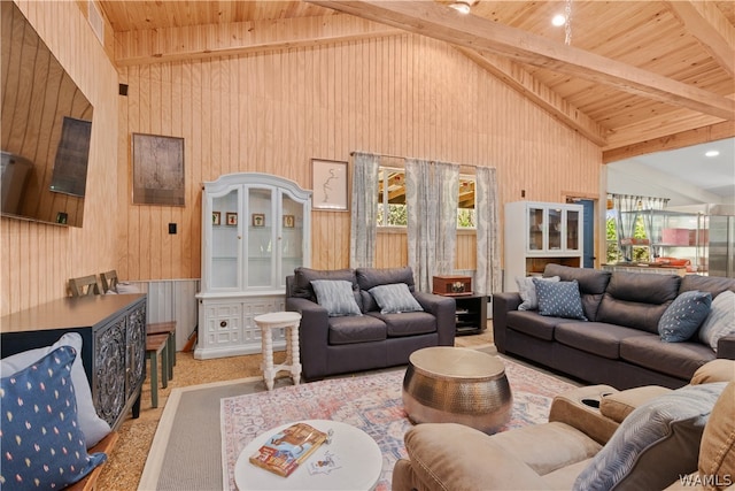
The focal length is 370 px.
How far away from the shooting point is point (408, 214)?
4.98m

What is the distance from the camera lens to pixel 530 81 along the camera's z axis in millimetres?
5715

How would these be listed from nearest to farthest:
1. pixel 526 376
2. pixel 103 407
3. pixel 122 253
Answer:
pixel 103 407, pixel 526 376, pixel 122 253

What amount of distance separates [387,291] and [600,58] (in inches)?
119

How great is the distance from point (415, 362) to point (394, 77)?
400 centimetres

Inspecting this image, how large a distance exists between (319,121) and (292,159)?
603 millimetres

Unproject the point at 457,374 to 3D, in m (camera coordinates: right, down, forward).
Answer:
(0.53, 0.76, 2.19)

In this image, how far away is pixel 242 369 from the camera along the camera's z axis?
3443mm

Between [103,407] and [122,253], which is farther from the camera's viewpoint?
[122,253]

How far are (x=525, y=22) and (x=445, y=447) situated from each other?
16.7 ft

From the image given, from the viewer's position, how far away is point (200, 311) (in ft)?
12.4

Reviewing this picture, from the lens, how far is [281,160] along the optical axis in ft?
14.5

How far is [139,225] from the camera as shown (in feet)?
12.8

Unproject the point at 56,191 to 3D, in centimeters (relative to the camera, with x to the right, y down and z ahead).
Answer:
(-178, -31, 212)

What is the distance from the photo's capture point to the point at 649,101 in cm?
531

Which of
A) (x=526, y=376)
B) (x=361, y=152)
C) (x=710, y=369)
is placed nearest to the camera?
(x=710, y=369)

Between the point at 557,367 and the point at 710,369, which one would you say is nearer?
the point at 710,369

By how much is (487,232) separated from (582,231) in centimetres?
169

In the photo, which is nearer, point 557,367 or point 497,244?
point 557,367

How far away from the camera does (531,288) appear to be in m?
3.85

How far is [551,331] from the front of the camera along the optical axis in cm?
332

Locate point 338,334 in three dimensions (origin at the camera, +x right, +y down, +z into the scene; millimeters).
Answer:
(-250, 755, 3158)

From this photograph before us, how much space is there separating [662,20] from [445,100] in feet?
8.23
